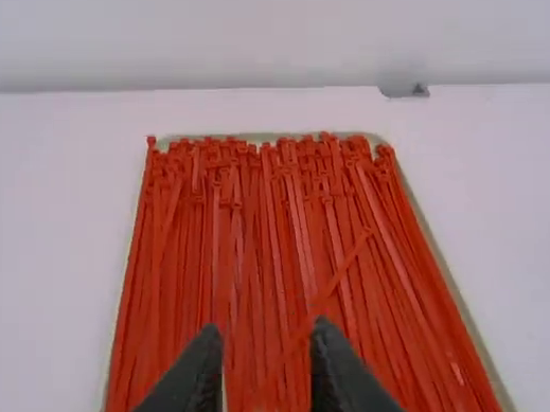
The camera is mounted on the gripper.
Query: Which is further off, the point at 344,310 or the point at 127,183?
Result: the point at 127,183
Query: From this vantage point, how far off is the point at 474,379?
Result: approx. 287mm
Query: How far does the camera sit from the point at 273,107?
Result: approx. 515mm
Query: does the point at 197,102 sit further than 1200mm away from the lens
Reply YES or NO.
Result: NO
Query: How far into the scene is the point at 407,340, counting from the camera?
Result: approx. 301mm
Query: Say the depth of the point at 59,379.
Result: approx. 274mm
Query: Find the real distance, not the image one, between the point at 127,183 and the point at 474,379.
Result: approx. 337mm
